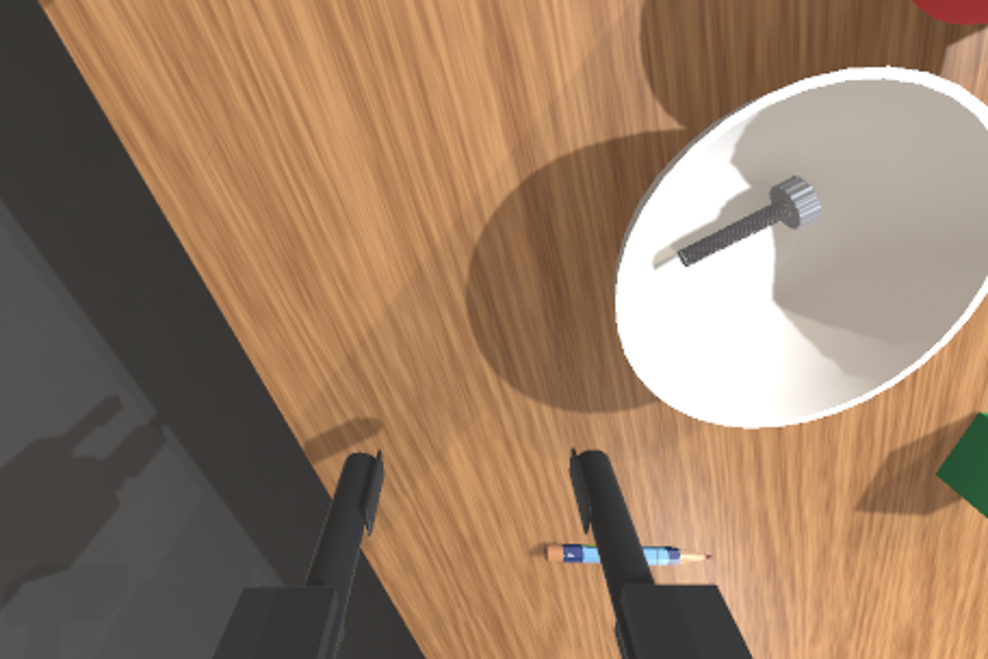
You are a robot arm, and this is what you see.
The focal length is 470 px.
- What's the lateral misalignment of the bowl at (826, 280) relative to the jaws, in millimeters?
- 151 mm right
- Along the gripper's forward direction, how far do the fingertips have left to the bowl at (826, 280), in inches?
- 2.8 in
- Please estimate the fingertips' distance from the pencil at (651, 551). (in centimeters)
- 19.7 cm
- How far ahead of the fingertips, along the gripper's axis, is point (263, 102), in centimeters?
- 8.1 cm
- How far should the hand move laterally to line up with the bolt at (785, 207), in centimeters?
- 12.0 cm right
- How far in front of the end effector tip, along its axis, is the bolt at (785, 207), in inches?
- 2.5 in
